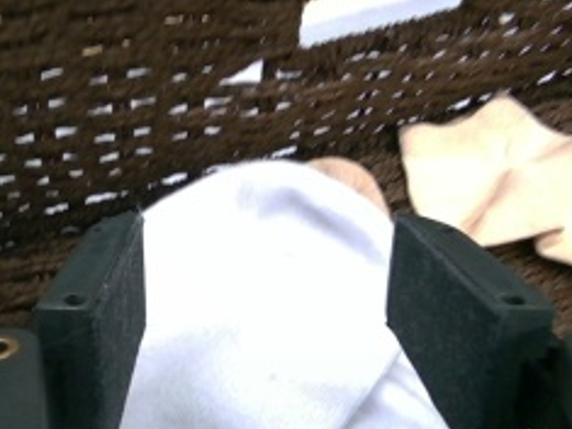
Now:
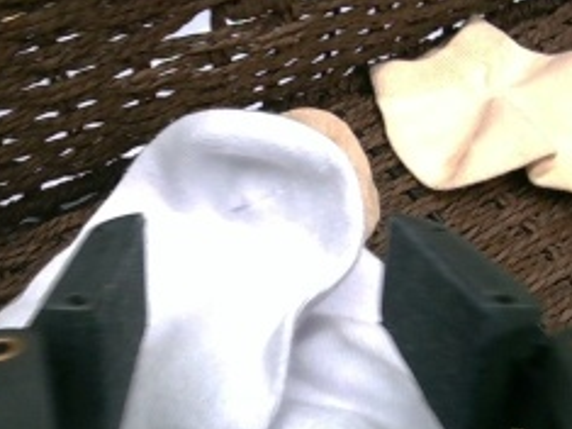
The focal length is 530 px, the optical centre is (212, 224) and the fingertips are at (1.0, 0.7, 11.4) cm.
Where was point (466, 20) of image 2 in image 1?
[492, 94]
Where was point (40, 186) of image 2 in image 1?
[84, 200]
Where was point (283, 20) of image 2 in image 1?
[326, 78]
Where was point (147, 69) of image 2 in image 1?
[200, 107]
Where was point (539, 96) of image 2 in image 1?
[553, 173]
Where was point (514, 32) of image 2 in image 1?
[537, 110]
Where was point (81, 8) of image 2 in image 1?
[152, 49]
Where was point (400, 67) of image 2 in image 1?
[427, 130]
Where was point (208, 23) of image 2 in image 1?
[259, 73]
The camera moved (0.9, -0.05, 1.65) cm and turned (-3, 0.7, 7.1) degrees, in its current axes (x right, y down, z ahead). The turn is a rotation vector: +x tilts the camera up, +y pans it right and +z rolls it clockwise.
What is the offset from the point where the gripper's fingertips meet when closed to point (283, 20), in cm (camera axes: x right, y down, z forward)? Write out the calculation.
Match in image 1: (326, 78)
Lens distortion: small
Without the rotation = (326, 78) rotated by (3, -0.7, -7.1) degrees = (300, 35)
Parallax in x = 300 − 283 = 17 px
Pixels from centre = 300 − 212 = 88 px
Depth = (focal length × move right − pixels from centre × move ahead) / parallax = (530 × 0.9 − 88 × 1.65) / 17 = (477 − 145.2) / 17 = 331.8 / 17 = 19.5 cm
Right of the camera = (x − centre x) × depth / focal length = (283 − 212) × 19.5 / 530 = 2.6 cm
Down from the camera = (y − centre y) × depth / focal length = (20 − 224) × 19.5 / 530 = -7.5 cm
Offset = (right, down, depth) − fingertips = (2.6, -7.5, 19.5) − (1.0, 0.7, 11.4) = (1.6, -8.2, 8.1) cm
Between the fingers? no
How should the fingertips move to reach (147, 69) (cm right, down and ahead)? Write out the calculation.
Match in image 1: (200, 107)
Lens distortion: small
Without the rotation = (200, 107) rotated by (3, -0.7, -7.1) degrees = (177, 80)
Parallax in x = 177 − 147 = 30 px
Pixels from centre = 177 − 212 = -35 px
Depth = (focal length × move right − pixels from centre × move ahead) / parallax = (530 × 0.9 − (-35) × 1.65) / 30 = (477 − (-57.75)) / 30 = 534.75 / 30 = 17.8 cm
Right of the camera = (x − centre x) × depth / focal length = (147 − 212) × 17.8 / 530 = -2.2 cm
Down from the camera = (y − centre y) × depth / focal length = (69 − 224) × 17.8 / 530 = -5.2 cm
Offset = (right, down, depth) − fingertips = (-2.2, -5.2, 17.8) − (1.0, 0.7, 11.4) = (-3.2, -5.9, 6.4) cm
Between the fingers? no
